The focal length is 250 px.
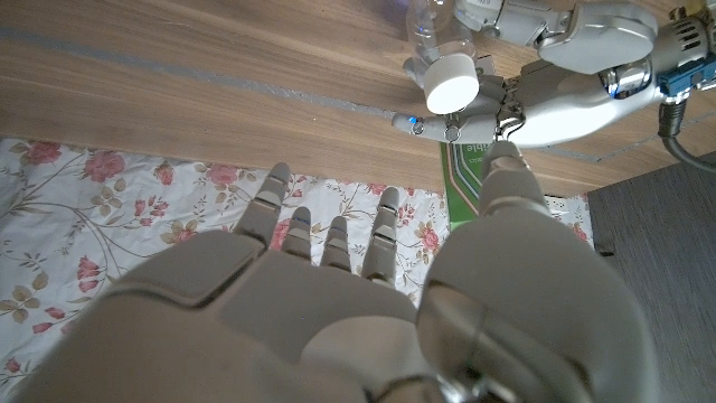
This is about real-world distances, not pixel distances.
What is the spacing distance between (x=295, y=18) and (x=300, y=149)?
0.833ft

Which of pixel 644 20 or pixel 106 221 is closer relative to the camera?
pixel 644 20

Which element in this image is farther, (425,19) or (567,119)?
(567,119)

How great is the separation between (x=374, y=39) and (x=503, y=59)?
17.3 centimetres

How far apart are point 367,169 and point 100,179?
20.67 inches

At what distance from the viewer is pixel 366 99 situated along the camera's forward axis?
379 mm

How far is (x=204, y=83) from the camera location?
0.339 meters

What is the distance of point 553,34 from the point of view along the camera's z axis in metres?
0.166

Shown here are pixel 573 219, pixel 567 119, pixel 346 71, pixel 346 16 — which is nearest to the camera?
pixel 567 119

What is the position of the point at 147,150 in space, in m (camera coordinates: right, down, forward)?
(-0.420, -0.107, 0.484)

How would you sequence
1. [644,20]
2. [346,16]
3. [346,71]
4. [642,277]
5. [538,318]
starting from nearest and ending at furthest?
[538,318], [644,20], [346,16], [346,71], [642,277]

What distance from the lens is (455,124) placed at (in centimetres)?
22.2

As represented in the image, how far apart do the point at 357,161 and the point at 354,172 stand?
55mm

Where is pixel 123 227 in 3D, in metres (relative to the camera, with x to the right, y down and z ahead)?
(-0.451, 0.031, 0.468)

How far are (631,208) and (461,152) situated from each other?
164.9 centimetres

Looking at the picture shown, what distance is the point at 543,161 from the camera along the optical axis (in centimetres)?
59.1

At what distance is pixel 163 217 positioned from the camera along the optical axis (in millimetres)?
495

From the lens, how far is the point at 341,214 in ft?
2.063

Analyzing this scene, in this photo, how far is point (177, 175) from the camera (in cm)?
52.0

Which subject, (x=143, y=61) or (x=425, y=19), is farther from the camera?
(x=143, y=61)

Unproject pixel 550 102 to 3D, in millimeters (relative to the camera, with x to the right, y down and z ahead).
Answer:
(156, -82, 206)

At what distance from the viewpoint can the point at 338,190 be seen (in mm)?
638

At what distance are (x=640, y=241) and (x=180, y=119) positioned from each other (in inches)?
75.83
